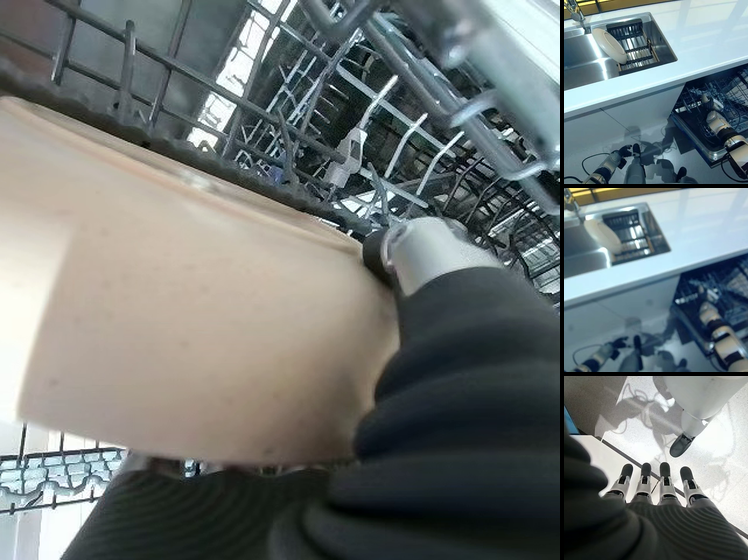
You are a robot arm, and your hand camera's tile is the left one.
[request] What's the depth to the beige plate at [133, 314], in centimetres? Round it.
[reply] 6 centimetres
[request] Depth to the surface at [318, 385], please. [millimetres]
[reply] 77 millimetres
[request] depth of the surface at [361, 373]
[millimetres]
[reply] 82 millimetres
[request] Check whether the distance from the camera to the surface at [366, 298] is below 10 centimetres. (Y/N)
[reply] Y
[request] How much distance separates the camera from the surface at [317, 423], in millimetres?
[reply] 78 millimetres
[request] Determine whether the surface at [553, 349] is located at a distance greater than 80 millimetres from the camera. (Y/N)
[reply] N
